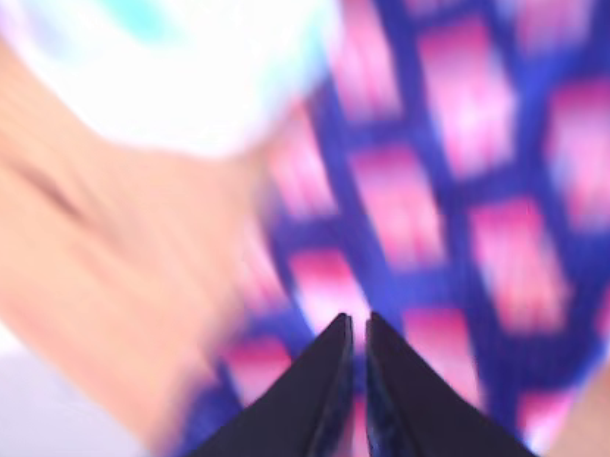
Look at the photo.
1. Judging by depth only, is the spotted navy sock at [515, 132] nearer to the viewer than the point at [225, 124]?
Yes.
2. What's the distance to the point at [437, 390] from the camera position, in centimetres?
9.9 centimetres or so.
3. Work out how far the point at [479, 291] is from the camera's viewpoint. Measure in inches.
Approximately 5.9 inches.
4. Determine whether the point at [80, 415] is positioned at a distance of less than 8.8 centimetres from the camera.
No.
